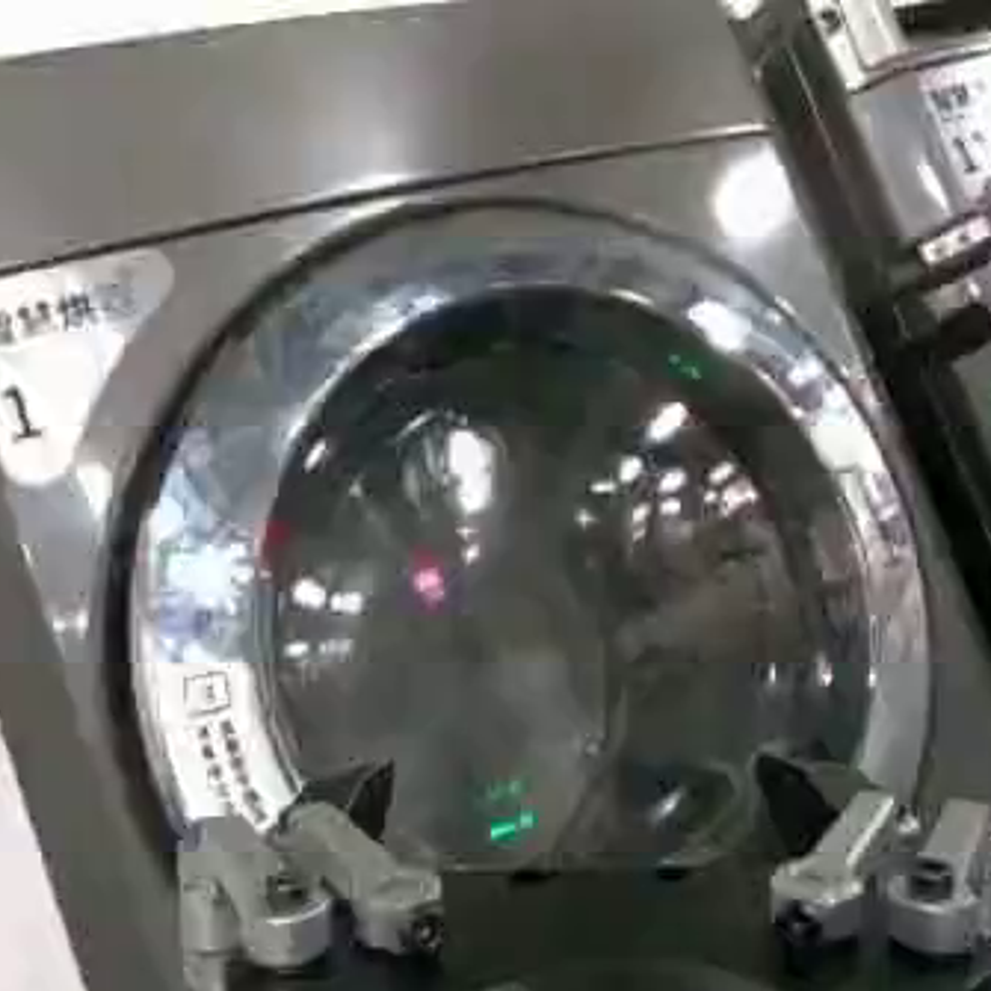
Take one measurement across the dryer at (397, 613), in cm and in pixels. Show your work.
Actual size ≈ 62.2 cm
Opposite edges: (8, 739), (896, 454)
Size in pixels = √((896 - 8)² + (739 - 454)²) = 933 px
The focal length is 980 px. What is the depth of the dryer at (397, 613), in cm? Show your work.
Depth = focal length · actual size / size in pixels = 980 · 62.2 / 933 = 65.3 cm
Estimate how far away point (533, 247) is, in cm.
68.0
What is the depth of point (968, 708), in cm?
76.5
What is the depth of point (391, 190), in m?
0.666
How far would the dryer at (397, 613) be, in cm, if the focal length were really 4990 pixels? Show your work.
Depth = focal length · actual size / size in pixels = 4990 · 62.2 / 933 = 332.7 cm
